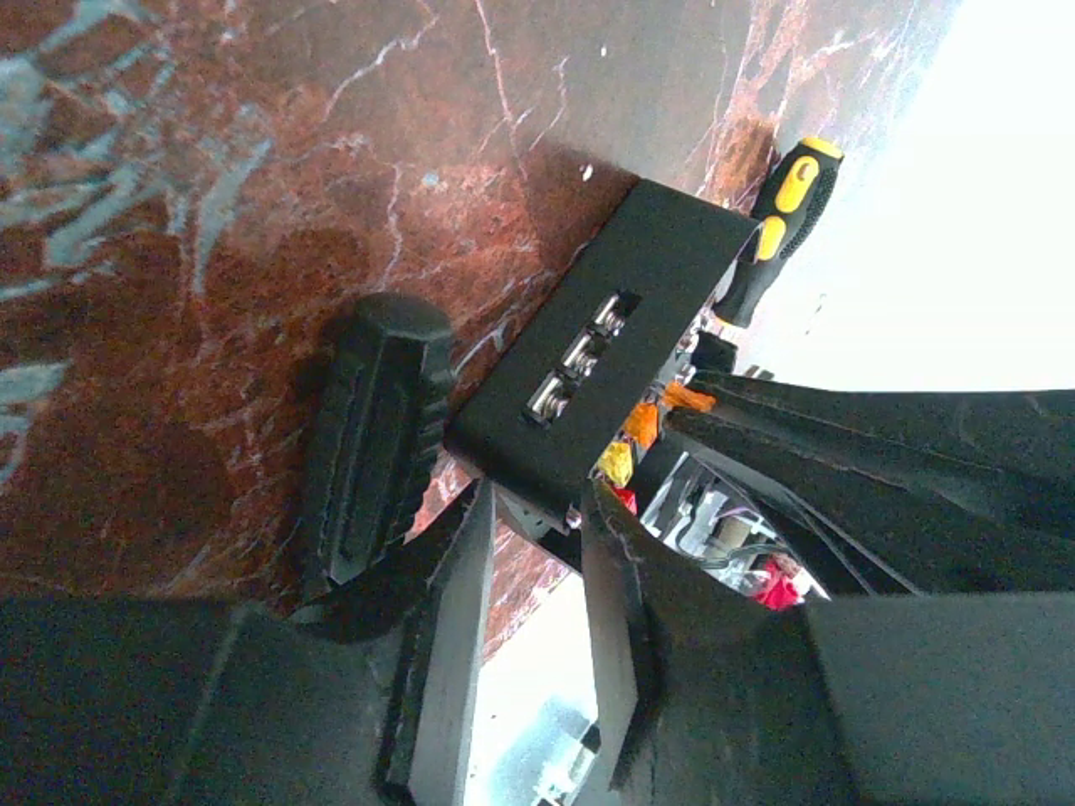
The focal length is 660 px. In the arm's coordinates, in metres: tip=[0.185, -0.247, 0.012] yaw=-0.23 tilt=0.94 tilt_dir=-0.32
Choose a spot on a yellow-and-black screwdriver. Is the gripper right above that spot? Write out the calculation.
Yellow-and-black screwdriver: pixel (797, 192)
Where the gripper would land: (458, 448)
Error right in the image ≈ 0.184 m
Error up in the image ≈ -0.031 m, ignoring height (the point only appears above the landing spot because of the viewpoint)
Image right, in the arm's axes = (cos(yaw), sin(yaw)) = (cos(-0.23), sin(-0.23)) = (0.974, -0.228)
Image up, in the arm's axes = (-sin(yaw), cos(yaw)) = (0.228, 0.974)
Move = error right · image right + error up · image up = 0.184 · (0.974, -0.228) + (-0.031) · (0.228, 0.974) = (0.172, -0.072) m
Goal = tip + move = (0.185, -0.247) + (0.172, -0.072) = (0.357, -0.319) m
Distance to move = √(0.172² + (-0.072)²) = 0.186 m
Lined up (within 0.02 m)? 0.186 ≥ 0.02, so no
